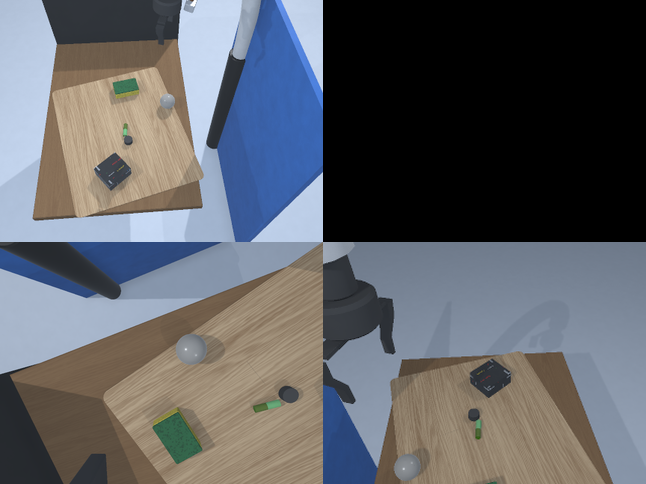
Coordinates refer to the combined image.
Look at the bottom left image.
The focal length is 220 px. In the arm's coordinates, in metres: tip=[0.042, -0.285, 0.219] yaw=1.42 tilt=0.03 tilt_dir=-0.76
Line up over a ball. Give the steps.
Ball: at (191, 349)
Going straight down, the gripper lands at: (181, 360)
Offset right in the picture ≈ 0.017 m
Offset up in the picture ≈ 0.024 m
Picture right, in the arm's axes = (cos(yaw), sin(yaw)) = (cos(1.42), sin(1.42)) = (0.150, 0.989)
Picture up, in the arm's axes = (-sin(yaw), cos(yaw)) = (-0.989, 0.150)
Move = offset right · picture right + offset up · picture up = 0.017 · (0.150, 0.989) + 0.024 · (-0.989, 0.150) = (-0.021, 0.020) m
Target = tip + move = (0.042, -0.285) + (-0.021, 0.020) = (0.021, -0.265) m
Distance to move = √((-0.021)² + 0.020²) = 0.029 m
Lined up to begin with (within 0.02 m)? 0.029 ≥ 0.02, so no
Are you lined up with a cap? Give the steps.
Cap: at (288, 394)
Going straight down, the gripper lands at: (181, 360)
Offset right in the picture ≈ 0.206 m
Offset up in the picture ≈ -0.071 m
Picture right, in the arm's axes = (cos(yaw), sin(yaw)) = (cos(1.42), sin(1.42)) = (0.150, 0.989)
Picture up, in the arm's axes = (-sin(yaw), cos(yaw)) = (-0.989, 0.150)
Move = offset right · picture right + offset up · picture up = 0.206 · (0.150, 0.989) + (-0.071) · (-0.989, 0.150) = (0.101, 0.193) m
Target = tip + move = (0.042, -0.285) + (0.101, 0.193) = (0.143, -0.092) m
Distance to move = √(0.101² + 0.193²) = 0.218 m
Lined up (within 0.02 m)? 0.218 ≥ 0.02, so no
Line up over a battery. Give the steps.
Battery: at (267, 405)
Going straight down, the gripper lands at: (181, 360)
Offset right in the picture ≈ 0.169 m
Offset up in the picture ≈ -0.096 m
Picture right, in the arm's axes = (cos(yaw), sin(yaw)) = (cos(1.42), sin(1.42)) = (0.150, 0.989)
Picture up, in the arm's axes = (-sin(yaw), cos(yaw)) = (-0.989, 0.150)
Move = offset right · picture right + offset up · picture up = 0.169 · (0.150, 0.989) + (-0.096) · (-0.989, 0.150) = (0.120, 0.153) m
Target = tip + move = (0.042, -0.285) + (0.120, 0.153) = (0.162, -0.132) m
Distance to move = √(0.120² + 0.153²) = 0.194 m
Lined up to begin with (within 0.02 m)? 0.194 ≥ 0.02, so no
